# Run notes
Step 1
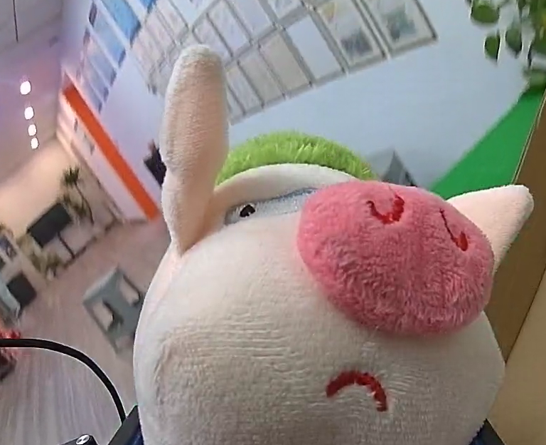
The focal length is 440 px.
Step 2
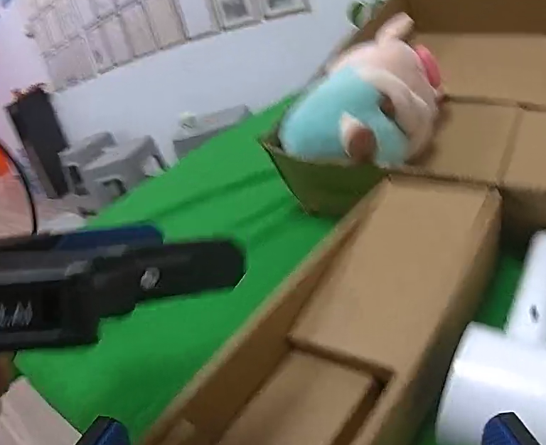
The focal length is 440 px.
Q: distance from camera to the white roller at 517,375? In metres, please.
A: Around 0.16 meters
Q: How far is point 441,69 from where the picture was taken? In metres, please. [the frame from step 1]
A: Around 1.45 meters
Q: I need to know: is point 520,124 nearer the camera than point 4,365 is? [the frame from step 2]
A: No
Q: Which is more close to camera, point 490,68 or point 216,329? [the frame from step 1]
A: Point 216,329
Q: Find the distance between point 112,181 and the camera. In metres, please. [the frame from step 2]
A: Around 2.21 meters
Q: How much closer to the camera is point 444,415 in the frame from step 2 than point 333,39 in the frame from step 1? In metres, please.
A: 1.58 meters
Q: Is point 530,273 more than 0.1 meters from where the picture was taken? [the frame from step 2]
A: Yes
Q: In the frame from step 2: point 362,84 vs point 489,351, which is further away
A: Point 362,84
